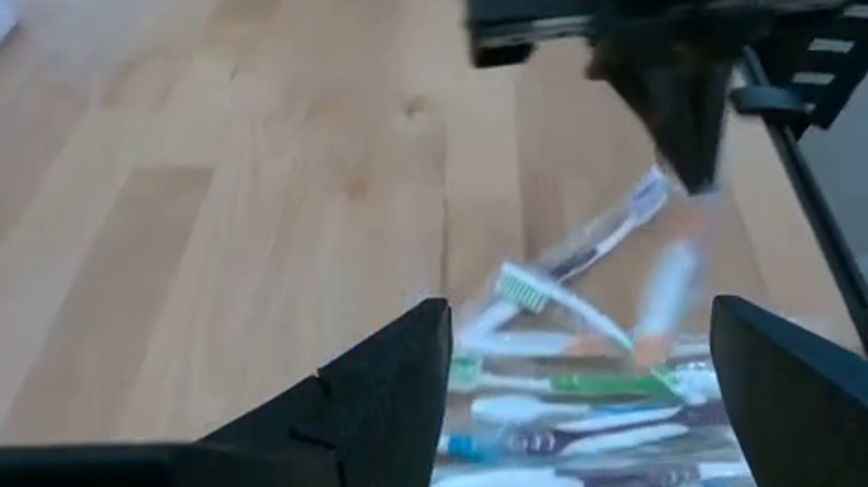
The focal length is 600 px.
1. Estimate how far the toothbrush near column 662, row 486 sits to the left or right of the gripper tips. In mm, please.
It comes to 47 mm to the right.
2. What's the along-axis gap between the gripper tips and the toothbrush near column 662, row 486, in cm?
Around 9.5 cm to go.
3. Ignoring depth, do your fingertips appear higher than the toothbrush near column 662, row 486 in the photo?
Yes.
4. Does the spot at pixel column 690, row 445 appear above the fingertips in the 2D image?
No.
